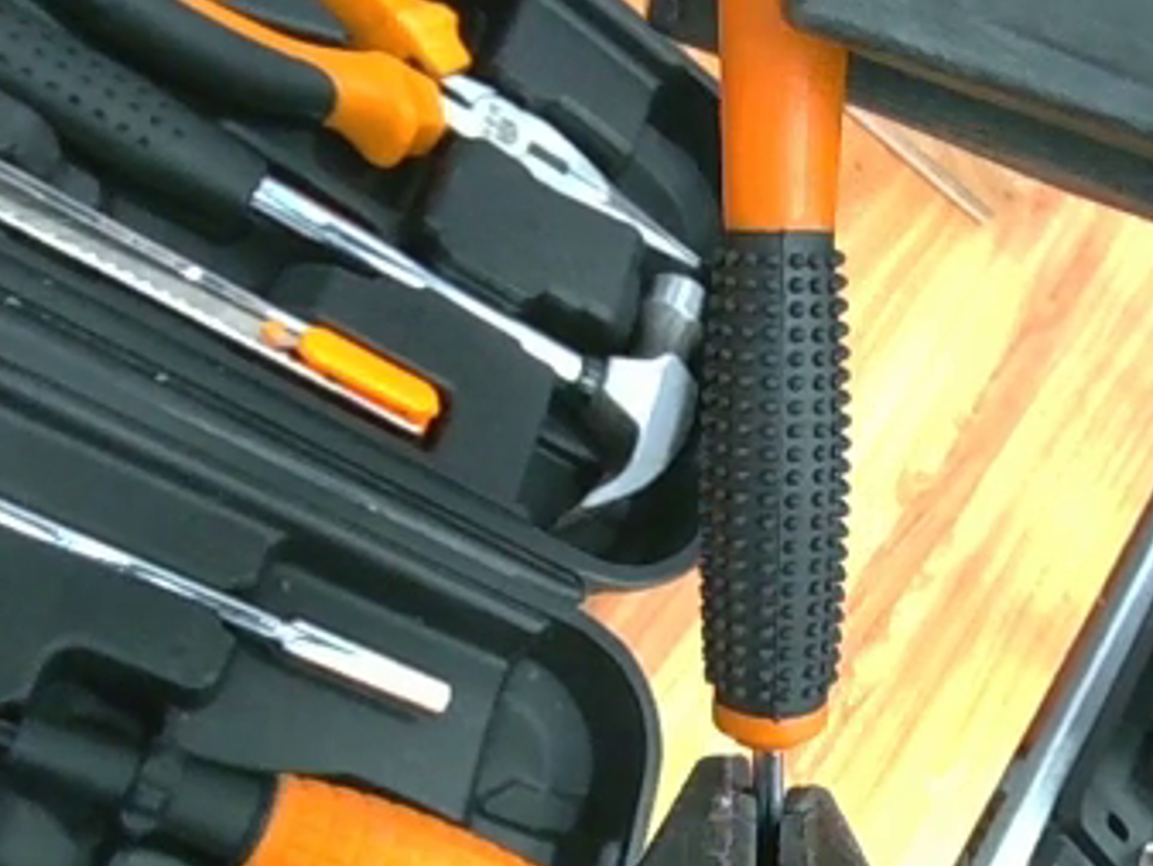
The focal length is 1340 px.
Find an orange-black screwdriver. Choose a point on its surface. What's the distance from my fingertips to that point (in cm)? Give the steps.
Where the fingertips would meet: pixel (767, 802), depth ≈ 14.9 cm
Orange-black screwdriver: pixel (771, 385), depth ≈ 10.9 cm
Ahead = object depth - fingertip depth = 10.9 - 14.9 = -4.0 cm
Right of the fingertips ≈ 0.1 cm
Down from the fingertips ≈ -3.9 cm
Total distance = sqrt(ahead^2 + right^2 + down^2) = sqrt((-4.0)^2 + 0.1^2 + (-3.9)^2) = 5.6 cm
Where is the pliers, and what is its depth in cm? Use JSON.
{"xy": [391, 90], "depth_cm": 28.4}
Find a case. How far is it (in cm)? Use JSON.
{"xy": [56, 385], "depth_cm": 22.8}
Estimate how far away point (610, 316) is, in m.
0.307
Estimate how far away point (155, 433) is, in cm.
23.6
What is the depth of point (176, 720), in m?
0.239
